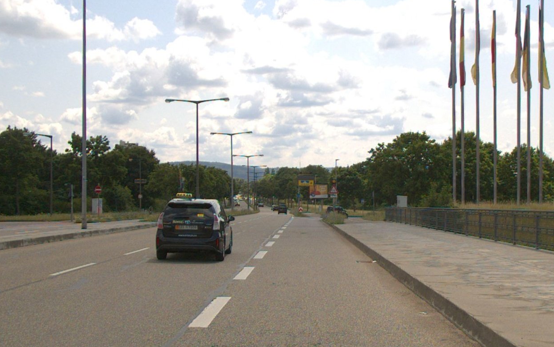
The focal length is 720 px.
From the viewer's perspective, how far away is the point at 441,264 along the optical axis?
1474 centimetres

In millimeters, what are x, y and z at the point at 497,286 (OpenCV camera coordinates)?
(3397, 1654, 10914)

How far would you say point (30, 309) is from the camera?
9.85m

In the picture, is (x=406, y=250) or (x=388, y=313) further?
(x=406, y=250)

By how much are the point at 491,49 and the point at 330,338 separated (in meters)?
69.4

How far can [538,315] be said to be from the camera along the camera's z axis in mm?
8162

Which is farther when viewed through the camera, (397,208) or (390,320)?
(397,208)

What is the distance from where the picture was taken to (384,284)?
43.8 feet

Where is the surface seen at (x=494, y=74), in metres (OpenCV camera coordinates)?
(22.00, -9.55, 72.24)

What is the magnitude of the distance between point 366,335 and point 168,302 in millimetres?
3601

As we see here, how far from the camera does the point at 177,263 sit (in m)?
17.2

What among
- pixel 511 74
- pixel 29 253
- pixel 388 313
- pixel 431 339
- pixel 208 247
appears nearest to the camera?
pixel 431 339

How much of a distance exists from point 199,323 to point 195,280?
4.94m

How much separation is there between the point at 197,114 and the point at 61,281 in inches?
2035

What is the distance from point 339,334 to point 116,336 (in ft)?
8.17

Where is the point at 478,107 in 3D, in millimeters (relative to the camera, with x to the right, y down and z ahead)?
(18417, -5742, 65251)

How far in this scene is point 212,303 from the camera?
10480 mm

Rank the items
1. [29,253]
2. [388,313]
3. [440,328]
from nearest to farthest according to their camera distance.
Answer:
[440,328]
[388,313]
[29,253]

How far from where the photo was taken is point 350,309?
10048 mm

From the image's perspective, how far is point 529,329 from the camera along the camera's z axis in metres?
7.29

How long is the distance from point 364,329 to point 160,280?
5811mm

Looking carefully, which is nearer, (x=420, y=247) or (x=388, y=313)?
(x=388, y=313)

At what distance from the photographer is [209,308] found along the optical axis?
10.0 metres
